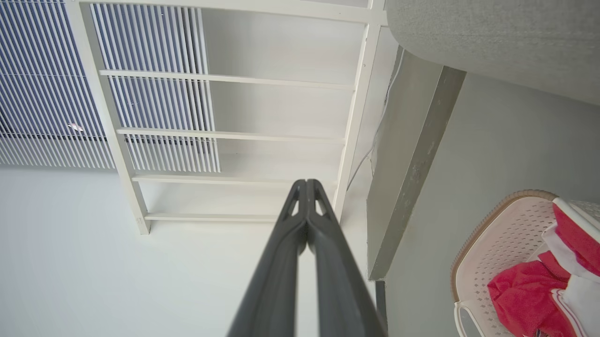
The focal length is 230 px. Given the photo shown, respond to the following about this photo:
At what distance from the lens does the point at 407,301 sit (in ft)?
2.79

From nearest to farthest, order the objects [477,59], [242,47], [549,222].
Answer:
1. [477,59]
2. [549,222]
3. [242,47]

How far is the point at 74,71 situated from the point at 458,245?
1446 millimetres

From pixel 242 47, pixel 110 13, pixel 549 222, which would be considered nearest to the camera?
pixel 549 222

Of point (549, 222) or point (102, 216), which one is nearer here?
point (549, 222)

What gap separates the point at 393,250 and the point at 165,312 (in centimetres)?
97.1

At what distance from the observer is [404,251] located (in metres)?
0.89

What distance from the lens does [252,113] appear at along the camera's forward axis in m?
1.05

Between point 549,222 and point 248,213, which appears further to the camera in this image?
point 248,213

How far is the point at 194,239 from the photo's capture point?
1.01 metres

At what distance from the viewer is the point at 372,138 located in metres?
1.07

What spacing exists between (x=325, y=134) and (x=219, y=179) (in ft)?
1.72

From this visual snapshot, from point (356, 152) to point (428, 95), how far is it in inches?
18.85

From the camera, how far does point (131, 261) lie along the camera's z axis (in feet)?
3.14

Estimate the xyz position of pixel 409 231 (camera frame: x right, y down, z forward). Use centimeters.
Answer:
(41.7, 24.1, 86.7)

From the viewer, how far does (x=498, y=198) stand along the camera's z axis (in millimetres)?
505

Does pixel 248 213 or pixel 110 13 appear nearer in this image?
pixel 110 13

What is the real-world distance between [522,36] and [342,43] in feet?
2.85

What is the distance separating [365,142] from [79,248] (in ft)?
4.44

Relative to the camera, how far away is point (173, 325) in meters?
0.91

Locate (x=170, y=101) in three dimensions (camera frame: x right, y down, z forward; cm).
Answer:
(-45.4, -23.5, 79.7)

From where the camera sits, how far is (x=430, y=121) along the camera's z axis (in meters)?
0.68

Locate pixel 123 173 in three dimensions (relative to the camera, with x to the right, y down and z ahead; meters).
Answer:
(-0.675, 0.021, 0.860)
